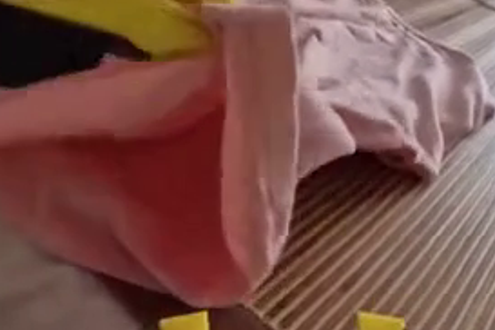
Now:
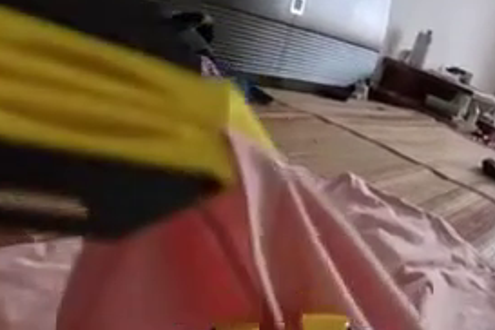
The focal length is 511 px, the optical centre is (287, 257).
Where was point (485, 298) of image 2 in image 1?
[388, 50]
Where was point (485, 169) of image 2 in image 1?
out of view
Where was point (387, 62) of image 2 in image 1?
out of view
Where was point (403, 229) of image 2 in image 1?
out of view
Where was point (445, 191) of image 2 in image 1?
out of view
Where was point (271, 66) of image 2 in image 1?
out of view
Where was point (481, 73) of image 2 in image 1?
out of view
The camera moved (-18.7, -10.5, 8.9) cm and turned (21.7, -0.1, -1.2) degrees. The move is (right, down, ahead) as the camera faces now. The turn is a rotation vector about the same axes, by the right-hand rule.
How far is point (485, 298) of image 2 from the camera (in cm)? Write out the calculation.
Match in image 1: (388, 50)
Lens distortion: too large to triangulate
Estimated depth ≈ 97.9 cm
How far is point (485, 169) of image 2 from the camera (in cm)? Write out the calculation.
Match in image 1: out of view, so can't triangulate
Estimated depth ≈ 216.1 cm
